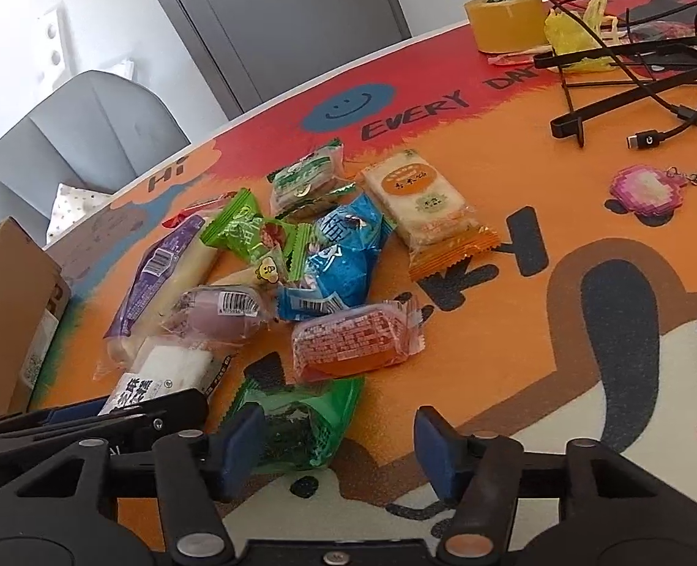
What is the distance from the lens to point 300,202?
276 millimetres

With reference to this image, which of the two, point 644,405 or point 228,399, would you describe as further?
point 228,399

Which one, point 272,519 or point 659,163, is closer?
point 272,519

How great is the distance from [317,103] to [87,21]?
5.141 feet

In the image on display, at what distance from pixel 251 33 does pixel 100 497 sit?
6.101ft

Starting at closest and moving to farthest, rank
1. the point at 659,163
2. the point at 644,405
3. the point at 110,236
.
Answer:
the point at 644,405 → the point at 659,163 → the point at 110,236

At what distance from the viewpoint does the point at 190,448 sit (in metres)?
0.088

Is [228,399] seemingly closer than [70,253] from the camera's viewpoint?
Yes

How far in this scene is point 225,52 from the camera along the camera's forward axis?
1598 millimetres

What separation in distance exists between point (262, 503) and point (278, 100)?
0.443 meters

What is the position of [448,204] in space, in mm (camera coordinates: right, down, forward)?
(49, -38, 216)

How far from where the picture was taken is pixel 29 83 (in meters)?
1.393

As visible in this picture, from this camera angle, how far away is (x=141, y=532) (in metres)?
0.172

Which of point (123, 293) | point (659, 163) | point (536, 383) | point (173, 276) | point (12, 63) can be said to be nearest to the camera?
point (536, 383)

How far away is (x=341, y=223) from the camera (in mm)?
230

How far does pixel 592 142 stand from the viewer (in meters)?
0.245

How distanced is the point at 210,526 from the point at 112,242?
410 millimetres

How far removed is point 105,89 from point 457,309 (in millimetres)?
909

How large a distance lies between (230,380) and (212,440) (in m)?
0.129

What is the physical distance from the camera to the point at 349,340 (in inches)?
7.38

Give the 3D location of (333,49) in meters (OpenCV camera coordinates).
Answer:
(-0.058, -0.960, 1.710)

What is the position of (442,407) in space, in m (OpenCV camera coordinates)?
(0.037, 0.048, 0.170)

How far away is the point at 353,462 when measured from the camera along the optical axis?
0.552 ft
